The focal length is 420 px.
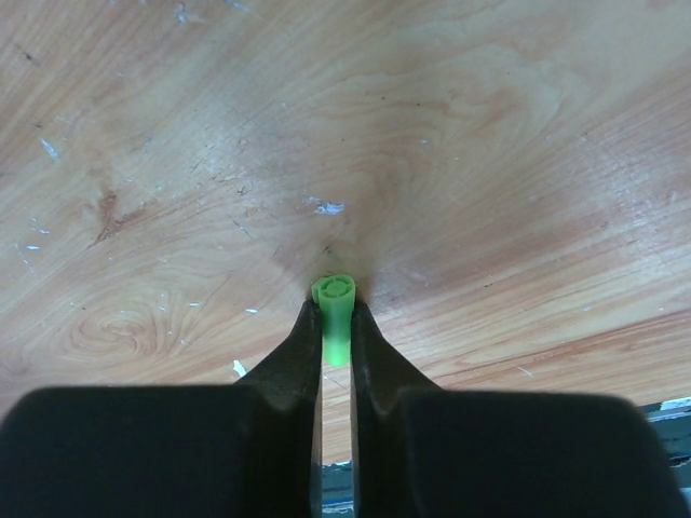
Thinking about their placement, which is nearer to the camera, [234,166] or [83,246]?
[234,166]

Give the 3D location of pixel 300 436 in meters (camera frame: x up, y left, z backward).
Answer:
(-0.020, 0.005, -0.046)

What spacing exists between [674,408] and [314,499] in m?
0.194

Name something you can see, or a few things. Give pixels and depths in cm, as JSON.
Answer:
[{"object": "green pen cap", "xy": [334, 307], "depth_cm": 13.5}]

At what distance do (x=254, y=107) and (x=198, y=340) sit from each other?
0.109 meters

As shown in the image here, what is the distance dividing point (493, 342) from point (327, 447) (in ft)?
0.448

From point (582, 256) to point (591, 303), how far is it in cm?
2.5

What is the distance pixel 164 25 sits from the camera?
0.281 ft

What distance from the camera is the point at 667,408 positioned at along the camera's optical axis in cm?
18.7

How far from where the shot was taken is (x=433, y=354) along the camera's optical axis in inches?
6.62

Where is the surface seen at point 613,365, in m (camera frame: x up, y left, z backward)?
(-0.043, -0.108, -0.165)

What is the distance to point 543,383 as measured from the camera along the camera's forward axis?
0.588 feet

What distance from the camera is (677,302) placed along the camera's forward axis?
13.6cm

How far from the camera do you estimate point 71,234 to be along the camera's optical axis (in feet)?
0.432

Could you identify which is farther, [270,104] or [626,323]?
[626,323]

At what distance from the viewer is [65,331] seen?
0.570 ft

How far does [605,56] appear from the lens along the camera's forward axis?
84mm

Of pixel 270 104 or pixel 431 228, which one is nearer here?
pixel 270 104
